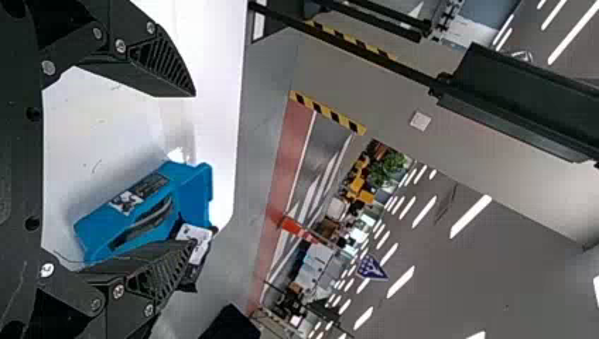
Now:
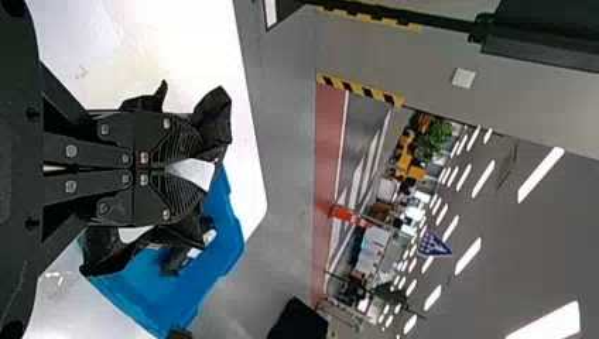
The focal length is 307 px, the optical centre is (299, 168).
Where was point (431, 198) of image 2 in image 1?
[376, 223]
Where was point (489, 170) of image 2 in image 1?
[430, 204]
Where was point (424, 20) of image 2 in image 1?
[395, 68]
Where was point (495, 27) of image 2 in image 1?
[451, 87]
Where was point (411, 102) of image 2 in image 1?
[372, 133]
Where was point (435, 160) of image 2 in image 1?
[385, 187]
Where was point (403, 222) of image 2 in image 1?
[346, 242]
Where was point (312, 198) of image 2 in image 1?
[265, 208]
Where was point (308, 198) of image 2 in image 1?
[261, 207]
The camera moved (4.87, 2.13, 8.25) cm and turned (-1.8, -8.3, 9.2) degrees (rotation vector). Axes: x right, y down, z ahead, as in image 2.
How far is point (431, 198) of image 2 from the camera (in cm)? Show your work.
In image 1: (376, 223)
Lens distortion: small
Without the rotation = (376, 223) rotated by (1.8, 8.3, -9.2) degrees = (432, 198)
Disparity in x = 432 - 431 = 1 px, too small to triangulate
Estimated depth ≈ 1017.8 cm
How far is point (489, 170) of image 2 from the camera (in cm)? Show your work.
In image 1: (430, 204)
Lens distortion: small
Without the rotation = (430, 204) rotated by (1.8, 8.3, -9.2) degrees = (490, 170)
Disparity in x = 490 - 489 = 1 px, too small to triangulate
Estimated depth ≈ 647.7 cm
